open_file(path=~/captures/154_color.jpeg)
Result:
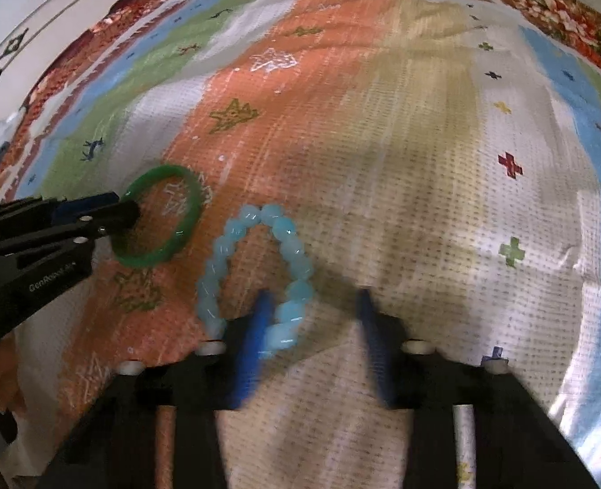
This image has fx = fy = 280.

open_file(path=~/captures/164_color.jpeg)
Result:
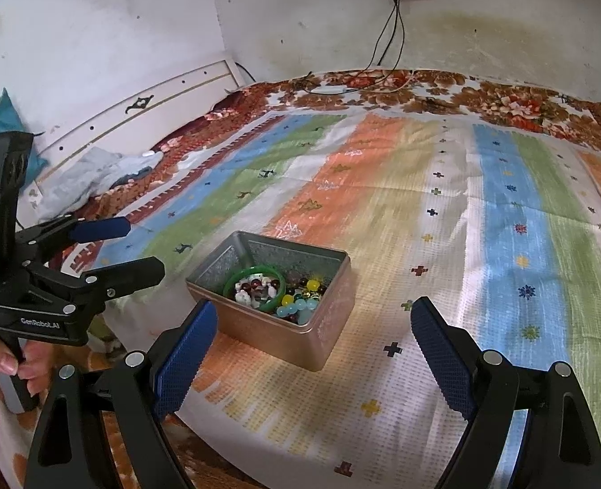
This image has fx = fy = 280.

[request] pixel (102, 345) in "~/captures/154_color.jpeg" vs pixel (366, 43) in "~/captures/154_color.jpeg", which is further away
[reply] pixel (366, 43) in "~/captures/154_color.jpeg"
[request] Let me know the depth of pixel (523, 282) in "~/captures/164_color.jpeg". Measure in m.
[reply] 0.243
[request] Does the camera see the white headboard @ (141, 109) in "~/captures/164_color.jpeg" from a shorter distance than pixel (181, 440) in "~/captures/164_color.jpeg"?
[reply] no
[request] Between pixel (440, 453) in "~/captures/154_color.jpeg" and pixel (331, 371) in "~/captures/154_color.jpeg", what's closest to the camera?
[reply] pixel (440, 453) in "~/captures/154_color.jpeg"
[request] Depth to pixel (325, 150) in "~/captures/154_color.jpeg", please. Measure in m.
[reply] 0.151
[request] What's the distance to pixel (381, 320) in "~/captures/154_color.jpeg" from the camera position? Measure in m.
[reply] 0.096
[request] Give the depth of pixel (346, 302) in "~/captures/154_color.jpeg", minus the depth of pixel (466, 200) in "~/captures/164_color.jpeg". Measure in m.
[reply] -0.250
